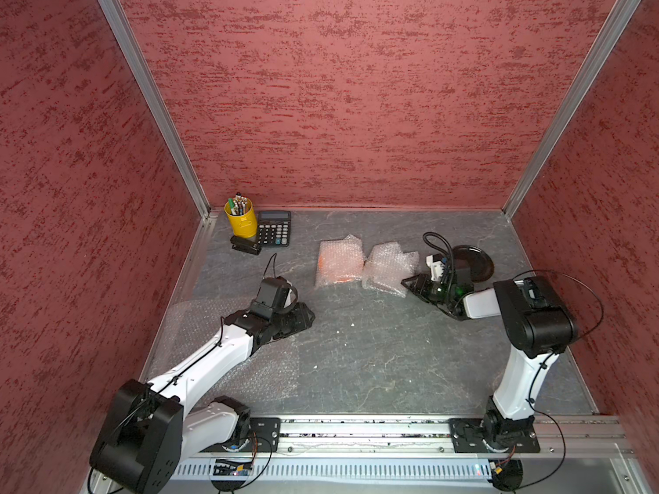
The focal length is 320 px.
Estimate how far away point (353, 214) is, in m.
1.225
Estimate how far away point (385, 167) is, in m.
1.105
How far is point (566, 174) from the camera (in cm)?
96.7
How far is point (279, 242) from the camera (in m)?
1.120
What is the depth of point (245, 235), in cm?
113.2
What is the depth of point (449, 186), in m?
1.182
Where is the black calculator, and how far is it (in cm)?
(273, 228), 114.3 cm
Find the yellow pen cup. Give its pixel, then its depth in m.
(241, 214), 1.052 m
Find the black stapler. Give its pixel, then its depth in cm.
(246, 245), 108.8 cm
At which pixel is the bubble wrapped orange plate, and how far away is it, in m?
(340, 265), 1.024 m
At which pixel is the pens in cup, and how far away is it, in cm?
(238, 206), 101.2 cm
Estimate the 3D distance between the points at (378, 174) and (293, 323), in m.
0.619
